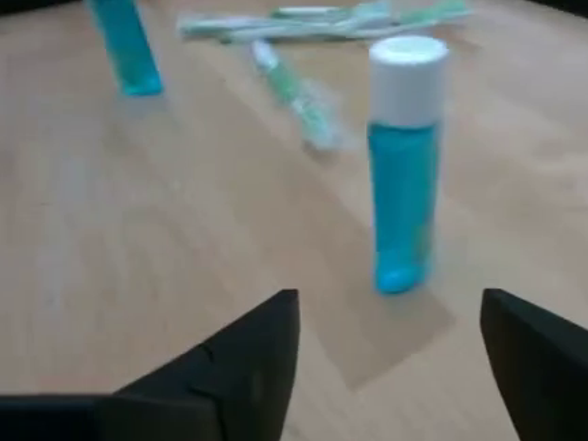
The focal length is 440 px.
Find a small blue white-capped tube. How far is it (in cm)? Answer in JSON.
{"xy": [407, 57], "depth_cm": 11.9}
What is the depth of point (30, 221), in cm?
22.0
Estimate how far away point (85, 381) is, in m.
0.16
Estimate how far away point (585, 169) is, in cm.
22.9
